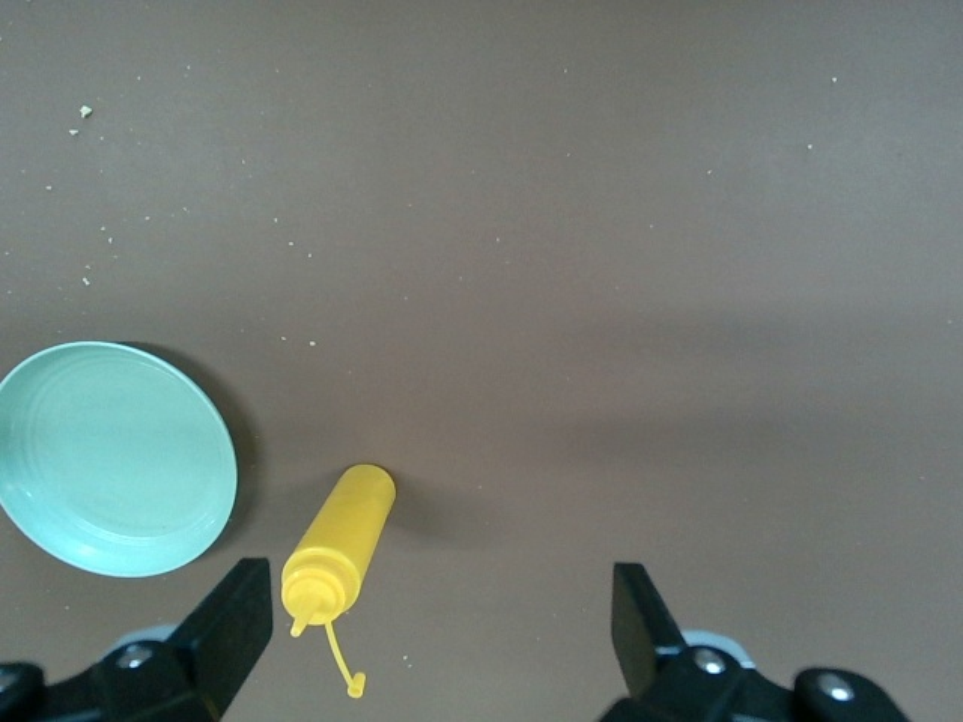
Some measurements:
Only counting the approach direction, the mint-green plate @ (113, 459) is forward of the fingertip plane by 0.308 metres.
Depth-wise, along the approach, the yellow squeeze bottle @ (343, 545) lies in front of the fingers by 0.192 metres.
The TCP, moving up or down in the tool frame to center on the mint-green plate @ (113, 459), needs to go 0.054 metres down.
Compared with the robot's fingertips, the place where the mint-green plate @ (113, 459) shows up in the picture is higher.
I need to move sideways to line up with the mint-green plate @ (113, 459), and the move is 0.291 metres left.
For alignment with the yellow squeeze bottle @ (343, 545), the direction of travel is left.
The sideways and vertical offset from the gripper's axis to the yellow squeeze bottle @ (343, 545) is 0.076 metres left and 0.076 metres down.
